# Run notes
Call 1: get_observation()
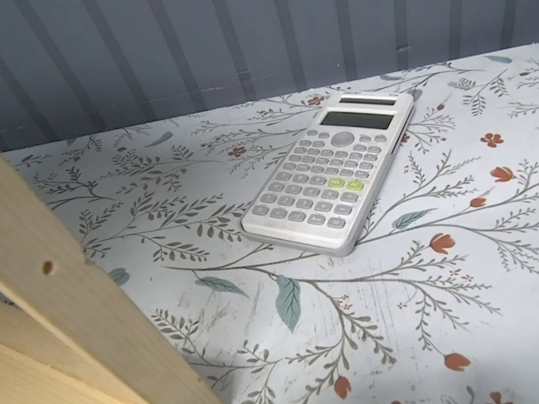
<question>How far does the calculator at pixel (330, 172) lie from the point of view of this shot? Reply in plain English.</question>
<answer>I'd say 288 mm.</answer>
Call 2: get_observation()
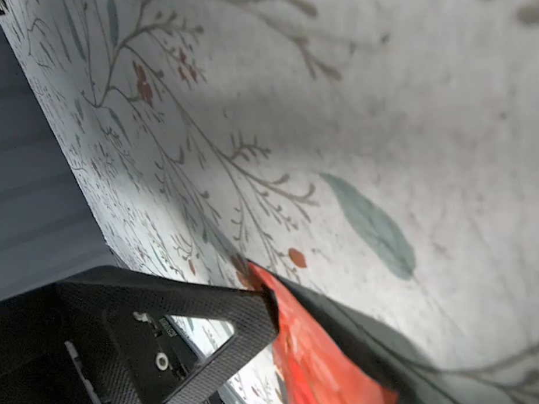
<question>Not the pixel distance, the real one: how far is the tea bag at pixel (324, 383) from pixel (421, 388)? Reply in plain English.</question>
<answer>The distance is about 31 mm.</answer>
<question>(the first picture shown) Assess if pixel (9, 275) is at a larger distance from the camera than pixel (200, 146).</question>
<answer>No</answer>
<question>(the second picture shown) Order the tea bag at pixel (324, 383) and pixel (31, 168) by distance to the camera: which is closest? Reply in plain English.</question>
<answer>The tea bag at pixel (324, 383) sits closer.</answer>
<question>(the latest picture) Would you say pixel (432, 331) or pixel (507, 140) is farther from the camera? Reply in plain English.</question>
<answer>My answer is pixel (432, 331).</answer>
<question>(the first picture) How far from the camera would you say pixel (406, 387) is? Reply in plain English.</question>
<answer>Depth: 172 mm.</answer>
